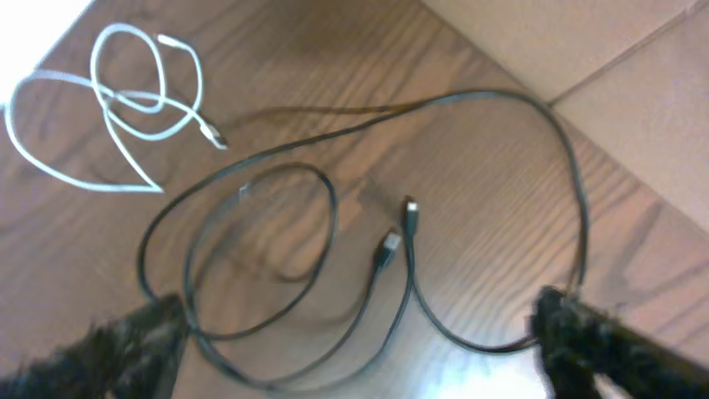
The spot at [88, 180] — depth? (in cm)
36.0 centimeters
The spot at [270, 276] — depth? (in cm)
33.4 centimeters
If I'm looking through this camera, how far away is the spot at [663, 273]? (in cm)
29.8 centimeters
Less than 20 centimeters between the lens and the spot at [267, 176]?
no
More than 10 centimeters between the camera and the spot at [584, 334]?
no
